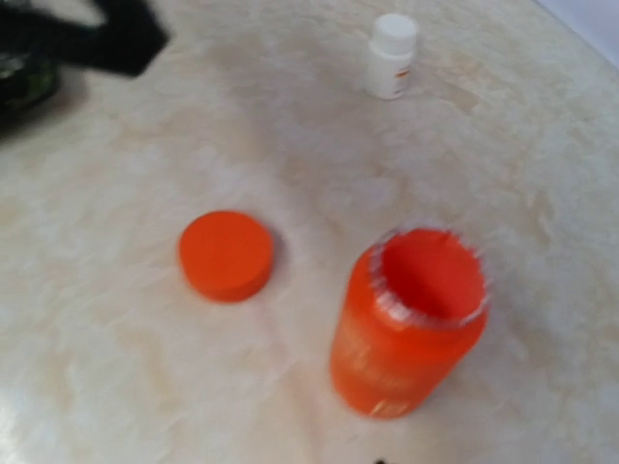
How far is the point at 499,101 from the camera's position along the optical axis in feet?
1.231

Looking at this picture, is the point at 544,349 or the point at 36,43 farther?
the point at 544,349

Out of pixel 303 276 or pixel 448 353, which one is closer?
pixel 448 353

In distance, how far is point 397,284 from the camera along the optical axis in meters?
0.175

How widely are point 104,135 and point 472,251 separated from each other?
27.0 centimetres

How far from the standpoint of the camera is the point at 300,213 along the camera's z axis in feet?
0.990

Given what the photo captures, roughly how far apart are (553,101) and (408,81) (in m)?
0.127

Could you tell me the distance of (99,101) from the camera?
353mm

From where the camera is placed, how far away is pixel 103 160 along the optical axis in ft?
1.047

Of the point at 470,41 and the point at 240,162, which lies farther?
the point at 470,41

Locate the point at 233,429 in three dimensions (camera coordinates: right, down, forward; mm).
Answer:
(-34, 95, 226)

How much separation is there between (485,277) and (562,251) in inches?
6.65

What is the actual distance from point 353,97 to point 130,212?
0.606ft

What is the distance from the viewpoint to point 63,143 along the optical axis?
0.327 m

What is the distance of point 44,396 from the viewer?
22.8 cm

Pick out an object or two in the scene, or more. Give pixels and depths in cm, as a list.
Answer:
- small white bottle (392, 56): 33.3 cm

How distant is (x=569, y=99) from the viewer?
1.266ft

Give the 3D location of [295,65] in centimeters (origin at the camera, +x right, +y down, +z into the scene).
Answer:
(-0.7, -13.5, 38.6)
